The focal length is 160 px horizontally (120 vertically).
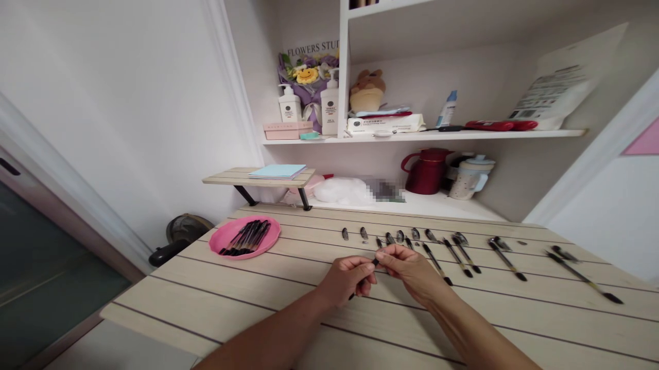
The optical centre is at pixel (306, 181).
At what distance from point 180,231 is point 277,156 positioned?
32.20 inches

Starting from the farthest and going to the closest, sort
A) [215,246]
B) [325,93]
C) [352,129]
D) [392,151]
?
1. [392,151]
2. [352,129]
3. [325,93]
4. [215,246]

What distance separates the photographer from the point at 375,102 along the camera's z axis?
0.638m

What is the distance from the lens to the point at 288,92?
0.668 meters

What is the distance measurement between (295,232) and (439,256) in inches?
14.82

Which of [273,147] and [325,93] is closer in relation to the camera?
[325,93]

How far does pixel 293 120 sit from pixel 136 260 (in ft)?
4.309

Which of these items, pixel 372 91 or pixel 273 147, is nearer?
pixel 372 91

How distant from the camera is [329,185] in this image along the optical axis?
2.447ft

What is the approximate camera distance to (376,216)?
572 millimetres

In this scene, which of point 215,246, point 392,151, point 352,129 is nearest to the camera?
point 215,246

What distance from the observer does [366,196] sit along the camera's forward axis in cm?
70.2

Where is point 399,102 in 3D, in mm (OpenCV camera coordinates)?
(400, -453, 702)

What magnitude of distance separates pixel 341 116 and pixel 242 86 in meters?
0.315

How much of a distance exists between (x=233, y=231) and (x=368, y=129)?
70.1 cm

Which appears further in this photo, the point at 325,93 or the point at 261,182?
the point at 325,93

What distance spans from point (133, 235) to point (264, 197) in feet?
2.718

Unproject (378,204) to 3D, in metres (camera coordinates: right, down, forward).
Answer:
(0.298, 0.126, 0.673)

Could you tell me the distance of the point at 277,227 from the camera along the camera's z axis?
1.662ft

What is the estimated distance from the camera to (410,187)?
792 millimetres

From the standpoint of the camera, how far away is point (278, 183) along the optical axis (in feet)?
1.468

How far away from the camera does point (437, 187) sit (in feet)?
2.508

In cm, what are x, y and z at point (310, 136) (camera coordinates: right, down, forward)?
(1.3, -20.0, 54.3)
